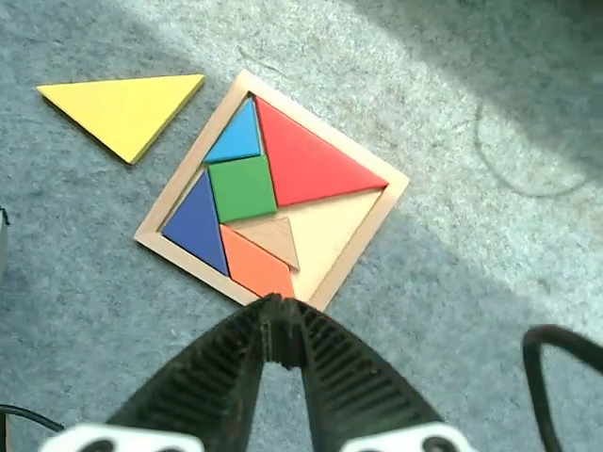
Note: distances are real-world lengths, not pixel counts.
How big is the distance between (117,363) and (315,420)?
22.4cm

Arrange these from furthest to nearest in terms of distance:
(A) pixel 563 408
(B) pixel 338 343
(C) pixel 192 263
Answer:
(A) pixel 563 408, (C) pixel 192 263, (B) pixel 338 343

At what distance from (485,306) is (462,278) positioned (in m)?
0.02

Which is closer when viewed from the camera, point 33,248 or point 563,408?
point 33,248

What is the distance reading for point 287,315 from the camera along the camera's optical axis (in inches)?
4.42

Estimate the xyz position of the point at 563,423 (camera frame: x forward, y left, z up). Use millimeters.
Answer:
(285, -168, -132)

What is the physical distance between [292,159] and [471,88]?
12.1 centimetres

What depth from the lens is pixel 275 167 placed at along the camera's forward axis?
253 millimetres

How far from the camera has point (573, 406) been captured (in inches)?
11.18

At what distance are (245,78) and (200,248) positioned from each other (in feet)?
0.34

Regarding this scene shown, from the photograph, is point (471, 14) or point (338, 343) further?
point (471, 14)

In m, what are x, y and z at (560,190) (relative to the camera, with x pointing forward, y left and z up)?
(0.273, -0.159, 0.023)

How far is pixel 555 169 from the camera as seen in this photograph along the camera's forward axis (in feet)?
0.89

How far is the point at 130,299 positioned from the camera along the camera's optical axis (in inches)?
10.39

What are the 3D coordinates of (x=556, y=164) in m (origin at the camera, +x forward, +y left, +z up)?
(0.272, -0.155, 0.040)

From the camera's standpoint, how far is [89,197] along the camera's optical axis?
258 mm

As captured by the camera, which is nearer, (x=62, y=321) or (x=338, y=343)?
(x=338, y=343)

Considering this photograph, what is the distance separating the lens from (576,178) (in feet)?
0.90

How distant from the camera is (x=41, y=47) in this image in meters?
0.25

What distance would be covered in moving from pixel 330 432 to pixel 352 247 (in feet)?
0.61

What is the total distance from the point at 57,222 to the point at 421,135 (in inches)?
9.04

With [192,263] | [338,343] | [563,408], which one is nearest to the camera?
[338,343]

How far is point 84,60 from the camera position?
0.828 feet
